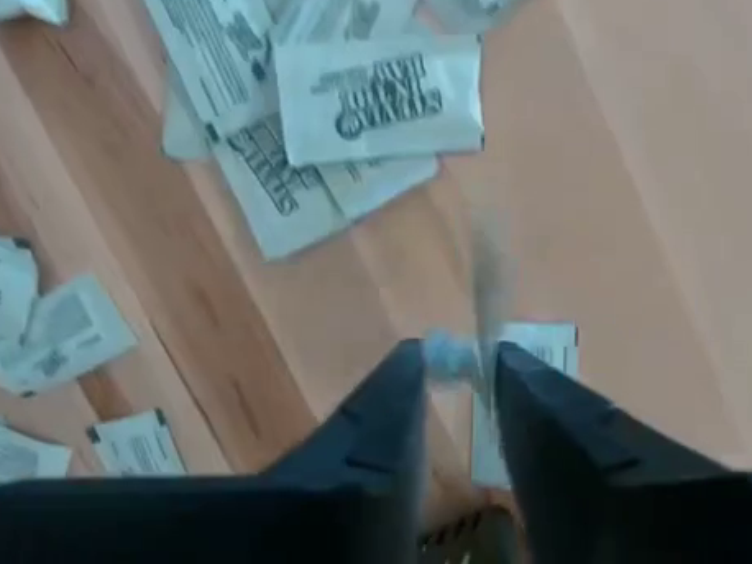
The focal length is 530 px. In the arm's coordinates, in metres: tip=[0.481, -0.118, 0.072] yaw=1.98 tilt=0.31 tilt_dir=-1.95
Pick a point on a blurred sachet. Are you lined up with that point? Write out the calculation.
Blurred sachet: at (491, 285)
Spot straight below the gripper: (494, 295)
Offset right in the image ≈ -0.001 m
Offset up in the image ≈ 0.004 m
Image right, in the arm's axes = (cos(yaw), sin(yaw)) = (cos(1.98), sin(1.98)) = (-0.398, 0.917)
Image up, in the arm's axes = (-sin(yaw), cos(yaw)) = (-0.917, -0.398)
Move = offset right × image right + offset up × image up = -0.001 × (-0.398, 0.917) + 0.004 × (-0.917, -0.398) = (-0.003, -0.003) m
New position = tip + move = (0.481, -0.118) + (-0.003, -0.003) = (0.478, -0.121) m
Distance to move = √((-0.003)² + (-0.003)²) = 0.004 m
Lined up (within 0.02 m)? 0.004 < 0.02, so yes
